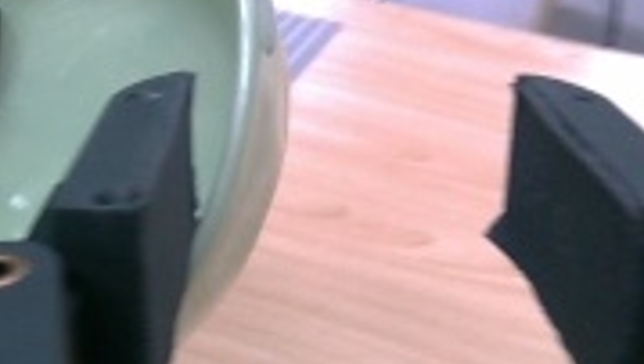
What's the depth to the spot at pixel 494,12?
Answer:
210.6 cm
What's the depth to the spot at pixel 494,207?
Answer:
39.1 cm
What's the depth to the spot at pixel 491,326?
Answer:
33.0 cm
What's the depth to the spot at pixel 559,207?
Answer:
8.8 cm
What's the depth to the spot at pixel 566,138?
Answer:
8.6 cm
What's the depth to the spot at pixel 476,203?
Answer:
39.4 cm
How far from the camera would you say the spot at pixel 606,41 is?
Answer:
173.5 cm
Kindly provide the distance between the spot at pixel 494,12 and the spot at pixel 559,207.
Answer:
211.7 cm
